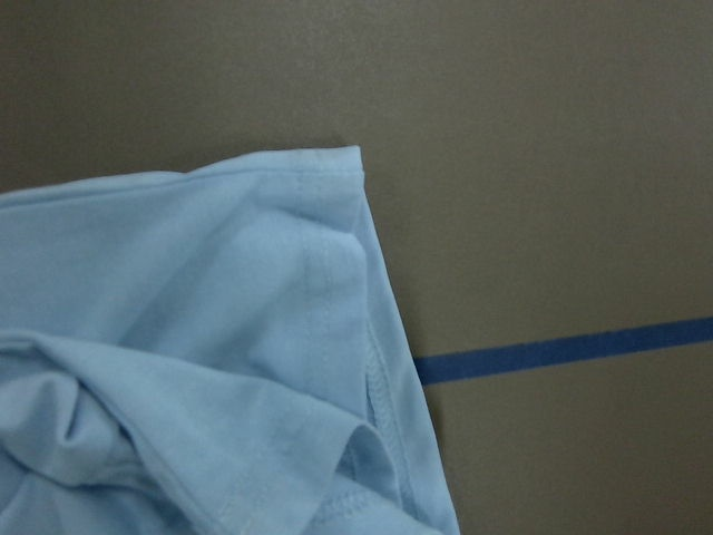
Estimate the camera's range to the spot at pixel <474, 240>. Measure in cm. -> Depth: 18.5 cm.
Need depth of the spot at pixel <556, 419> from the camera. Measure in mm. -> Its depth is about 192 mm.
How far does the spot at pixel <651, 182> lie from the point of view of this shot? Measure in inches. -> The depth is 8.2 in.
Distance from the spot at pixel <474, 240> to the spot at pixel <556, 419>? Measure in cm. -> Approximately 7.4 cm.
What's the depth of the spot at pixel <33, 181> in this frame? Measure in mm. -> Around 147 mm.
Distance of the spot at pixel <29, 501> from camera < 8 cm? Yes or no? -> no
